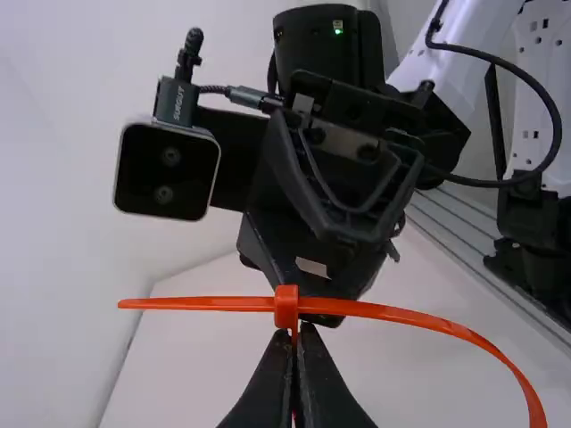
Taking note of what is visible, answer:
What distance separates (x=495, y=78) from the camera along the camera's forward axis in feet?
1.994

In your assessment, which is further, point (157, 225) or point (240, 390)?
point (157, 225)

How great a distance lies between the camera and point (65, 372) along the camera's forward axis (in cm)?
56.7

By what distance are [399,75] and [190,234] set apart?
0.773m

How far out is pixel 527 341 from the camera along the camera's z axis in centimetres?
44.3

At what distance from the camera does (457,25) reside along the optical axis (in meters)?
0.264

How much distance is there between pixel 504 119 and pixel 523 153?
36.0 cm

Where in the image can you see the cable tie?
(285, 306)

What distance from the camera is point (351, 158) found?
0.141 m

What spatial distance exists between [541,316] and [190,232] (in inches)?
31.04

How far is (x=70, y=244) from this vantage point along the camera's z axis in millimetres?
710

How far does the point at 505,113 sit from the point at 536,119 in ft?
1.208

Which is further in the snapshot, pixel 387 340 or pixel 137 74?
pixel 137 74

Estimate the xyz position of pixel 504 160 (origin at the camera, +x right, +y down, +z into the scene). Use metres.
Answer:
(0.406, -0.110, 0.663)

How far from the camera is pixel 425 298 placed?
574 millimetres

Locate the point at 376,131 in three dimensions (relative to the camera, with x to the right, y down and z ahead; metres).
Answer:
(0.041, -0.042, 0.169)

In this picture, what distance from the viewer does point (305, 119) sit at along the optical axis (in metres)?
0.140

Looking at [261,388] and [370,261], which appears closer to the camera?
[261,388]
